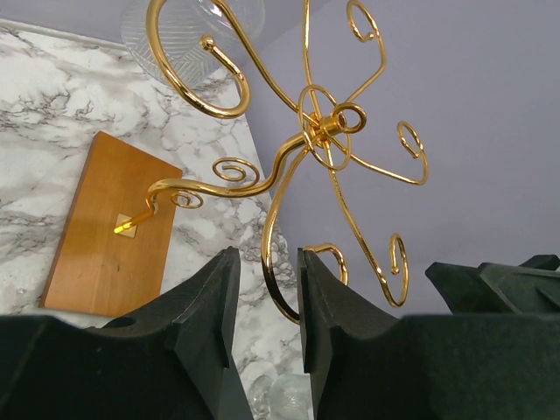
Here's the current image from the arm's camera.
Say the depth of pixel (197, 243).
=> Roughly 51.3 cm.
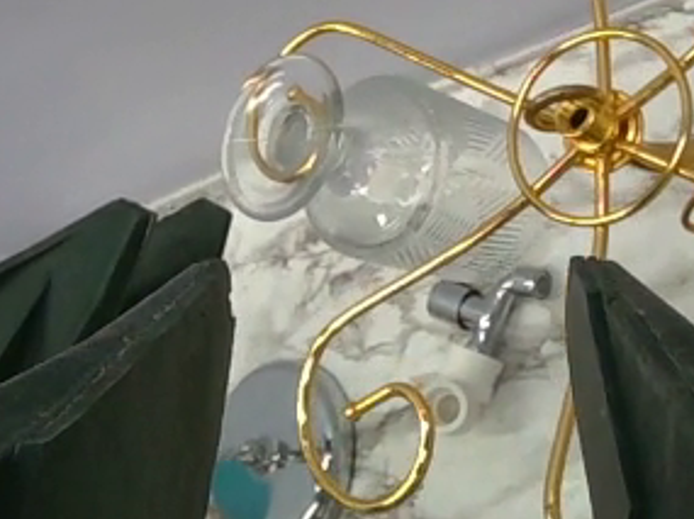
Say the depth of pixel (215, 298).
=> Roughly 13.8 cm.
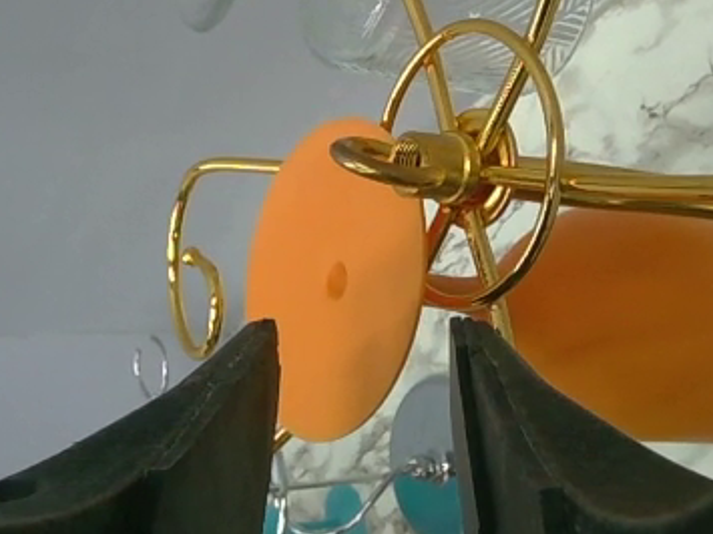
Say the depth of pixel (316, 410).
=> Roughly 17.4 cm.
